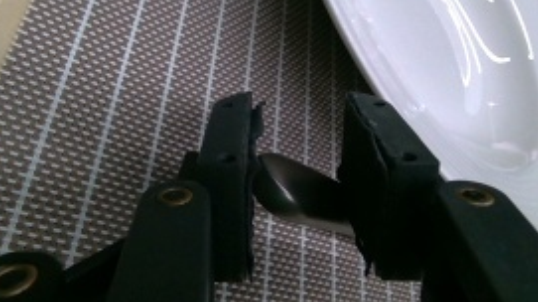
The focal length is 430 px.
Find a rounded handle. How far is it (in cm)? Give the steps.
Location: (304, 193)
Opposite edges: (296, 223), (312, 170)
Size in the image = sqrt((312 - 296)^2 + (223 - 170)^2) = 55 px
True size ≈ 1.2 cm
Depth = focal length * true size / size in the image = 430 * 1.2 / 55 = 9.4 cm
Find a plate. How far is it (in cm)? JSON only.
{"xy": [439, 20], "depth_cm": 23.0}
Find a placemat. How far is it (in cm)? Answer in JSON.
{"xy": [141, 20], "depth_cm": 12.1}
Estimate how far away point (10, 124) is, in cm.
9.1
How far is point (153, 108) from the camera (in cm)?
11.3
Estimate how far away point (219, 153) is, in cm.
7.7
